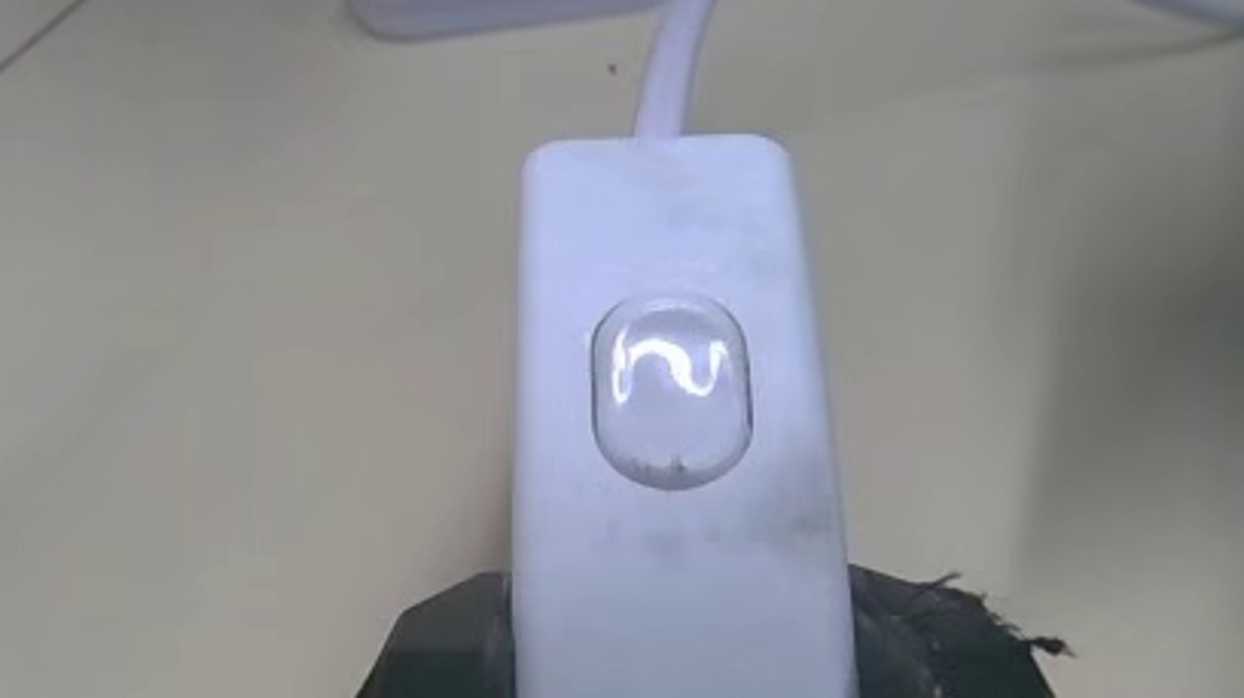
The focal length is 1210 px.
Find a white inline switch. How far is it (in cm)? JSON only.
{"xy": [681, 480], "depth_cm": 8.5}
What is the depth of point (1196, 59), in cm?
24.0
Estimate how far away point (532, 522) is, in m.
0.085
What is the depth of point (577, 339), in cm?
9.2
